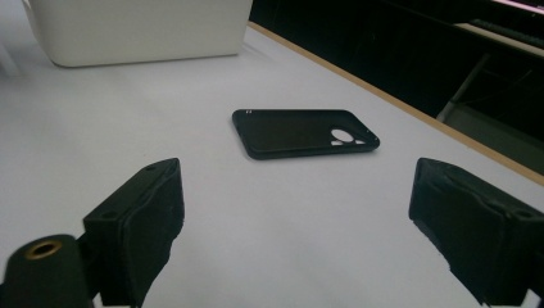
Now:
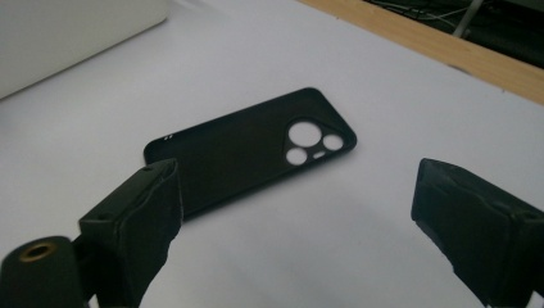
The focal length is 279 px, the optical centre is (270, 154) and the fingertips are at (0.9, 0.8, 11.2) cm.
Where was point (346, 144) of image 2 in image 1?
[371, 144]
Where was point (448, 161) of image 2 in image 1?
[444, 161]
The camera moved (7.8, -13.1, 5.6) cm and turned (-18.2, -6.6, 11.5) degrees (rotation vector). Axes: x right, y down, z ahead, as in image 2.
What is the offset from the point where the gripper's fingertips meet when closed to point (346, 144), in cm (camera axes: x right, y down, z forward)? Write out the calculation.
Same point in image 1: (371, 144)
Lens distortion: small
Without the rotation = (371, 144) rotated by (18.2, 6.6, -11.5) degrees = (405, 21)
Parallax in y = 21 - 144 = -123 px
Pixels from centre = 21 - 154 = -133 px
Depth = (focal length × move down - pixels from centre × move ahead) / parallax = (279 × (-13.1) - (-133) × 5.6) / (-123) = (-3654.9 - (-744.8)) / (-123) = -2910.1 / (-123) = 23.7 cm
Right of the camera = (x - centre x) × depth / focal length = (346 - 270) × 23.7 / 279 = 6.5 cm
Down from the camera = (y - centre y) × depth / focal length = (144 - 154) × 23.7 / 279 = -0.8 cm
From the fingertips = (right, down, depth) - fingertips = (6.5, -0.8, 23.7) - (0.9, 0.8, 11.2) = (5.6, -1.6, 12.5) cm
If I closed now, would that point be between the fingertips? no
